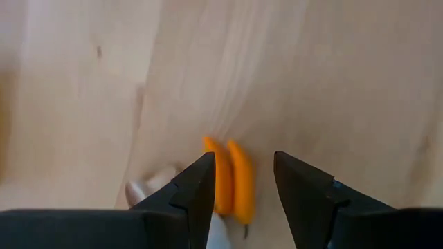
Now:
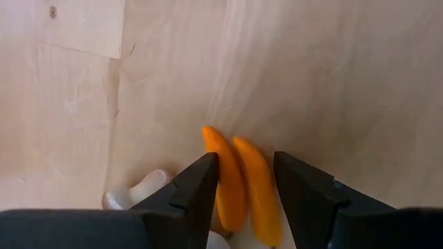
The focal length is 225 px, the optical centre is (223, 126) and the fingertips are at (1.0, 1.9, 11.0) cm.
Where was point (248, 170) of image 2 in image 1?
[236, 165]
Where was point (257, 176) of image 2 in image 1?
[243, 169]
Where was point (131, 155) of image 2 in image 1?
[146, 156]
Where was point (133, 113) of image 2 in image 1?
[151, 125]
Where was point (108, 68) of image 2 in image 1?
[136, 93]
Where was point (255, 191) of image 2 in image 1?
[240, 182]
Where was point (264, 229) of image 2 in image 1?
[242, 208]
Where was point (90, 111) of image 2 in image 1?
[118, 123]
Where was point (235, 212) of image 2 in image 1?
[225, 199]
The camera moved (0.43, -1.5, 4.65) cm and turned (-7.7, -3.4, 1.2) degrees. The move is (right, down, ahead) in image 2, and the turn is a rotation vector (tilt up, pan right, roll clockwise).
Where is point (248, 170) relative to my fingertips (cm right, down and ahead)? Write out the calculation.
Match in image 1: (236, 165)
Lens distortion: small
Without the rotation = (236, 165) rotated by (7.7, 3.4, -1.2) degrees = (250, 134)
Parallax in y = 134 - 170 = -36 px
Pixels from centre = 134 - 126 = 8 px
Depth = (focal length * move down - pixels from centre * move ahead) / parallax = (225 * (-1.5) - 8 * 4.65) / (-36) = (-337.5 - 37.2) / (-36) = -374.7 / (-36) = 10.4 cm
Right of the camera = (x - centre x) * depth / focal length = (248 - 223) * 10.4 / 225 = 1.2 cm
Down from the camera = (y - centre y) * depth / focal length = (170 - 126) * 10.4 / 225 = 2.0 cm
Offset = (right, down, depth) - fingertips = (1.2, 2.0, 10.4) - (1.0, 1.9, 11.0) = (0.2, 0.1, -0.6) cm
Would the fingertips close on that exact spot? yes
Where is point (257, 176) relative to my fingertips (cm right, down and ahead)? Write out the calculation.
Match in image 1: (243, 169)
Lens distortion: small
Without the rotation = (243, 169) rotated by (7.7, 3.4, -1.2) degrees = (257, 138)
Parallax in y = 138 - 176 = -38 px
Pixels from centre = 138 - 126 = 12 px
Depth = (focal length * move down - pixels from centre * move ahead) / parallax = (225 * (-1.5) - 12 * 4.65) / (-38) = (-337.5 - 55.8) / (-38) = -393.3 / (-38) = 10.3 cm
Right of the camera = (x - centre x) * depth / focal length = (257 - 223) * 10.3 / 225 = 1.6 cm
Down from the camera = (y - centre y) * depth / focal length = (176 - 126) * 10.3 / 225 = 2.3 cm
Offset = (right, down, depth) - fingertips = (1.6, 2.3, 10.3) - (1.0, 1.9, 11.0) = (0.6, 0.4, -0.7) cm
Would the fingertips close on that exact spot? yes
